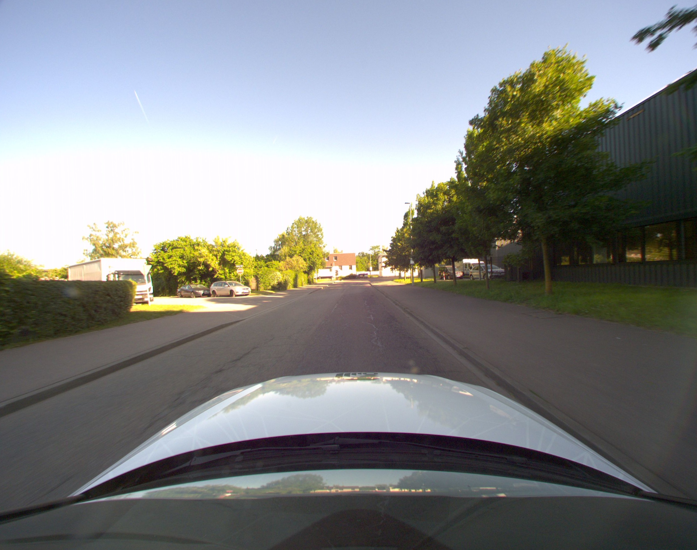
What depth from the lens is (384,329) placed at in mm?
7350

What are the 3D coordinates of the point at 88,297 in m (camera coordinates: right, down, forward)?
(-9.01, 0.80, 8.86)

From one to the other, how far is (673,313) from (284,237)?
56.5m

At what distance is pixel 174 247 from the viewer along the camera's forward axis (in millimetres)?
28956

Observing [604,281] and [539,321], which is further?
[604,281]

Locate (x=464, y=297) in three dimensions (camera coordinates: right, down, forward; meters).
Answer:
(5.91, 1.25, 13.83)

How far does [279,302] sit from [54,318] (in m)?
10.2

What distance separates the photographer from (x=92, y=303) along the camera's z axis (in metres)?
9.09

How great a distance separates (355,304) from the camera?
1334 centimetres

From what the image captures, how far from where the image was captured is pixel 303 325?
27.6 feet

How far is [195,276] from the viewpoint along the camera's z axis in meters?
29.9

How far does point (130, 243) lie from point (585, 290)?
190 ft

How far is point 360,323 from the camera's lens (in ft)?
27.3

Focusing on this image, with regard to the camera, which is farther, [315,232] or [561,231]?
[315,232]

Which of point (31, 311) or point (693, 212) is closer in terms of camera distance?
point (31, 311)

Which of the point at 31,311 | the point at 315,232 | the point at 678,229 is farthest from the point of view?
the point at 315,232

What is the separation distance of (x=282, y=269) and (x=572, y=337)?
30.1m

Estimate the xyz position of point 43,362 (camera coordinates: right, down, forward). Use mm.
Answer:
(-6231, 1779, 5241)

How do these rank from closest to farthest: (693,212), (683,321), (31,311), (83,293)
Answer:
(683,321) → (31,311) → (83,293) → (693,212)

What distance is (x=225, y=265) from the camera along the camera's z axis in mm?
29215

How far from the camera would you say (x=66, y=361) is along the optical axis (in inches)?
209

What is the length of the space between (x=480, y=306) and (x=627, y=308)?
4.01 meters

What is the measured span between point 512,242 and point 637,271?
19.4 feet
